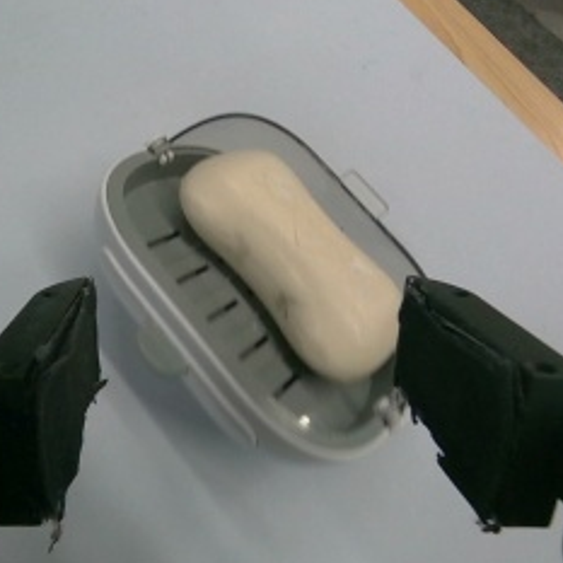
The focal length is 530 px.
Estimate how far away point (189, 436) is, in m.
0.204
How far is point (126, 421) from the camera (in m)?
0.203
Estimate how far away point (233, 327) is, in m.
0.174
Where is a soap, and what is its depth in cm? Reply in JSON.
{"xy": [327, 293], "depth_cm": 17.1}
